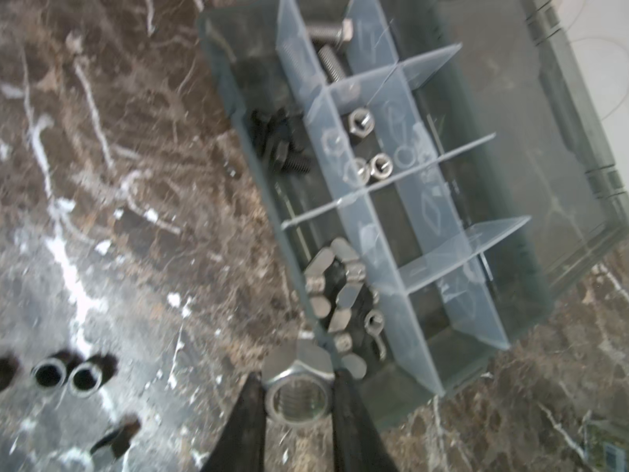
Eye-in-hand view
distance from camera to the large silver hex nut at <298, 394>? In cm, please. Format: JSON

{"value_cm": 9.0}

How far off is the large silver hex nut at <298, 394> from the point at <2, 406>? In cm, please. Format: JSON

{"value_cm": 22.6}

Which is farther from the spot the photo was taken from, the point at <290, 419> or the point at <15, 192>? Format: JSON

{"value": "point at <15, 192>"}

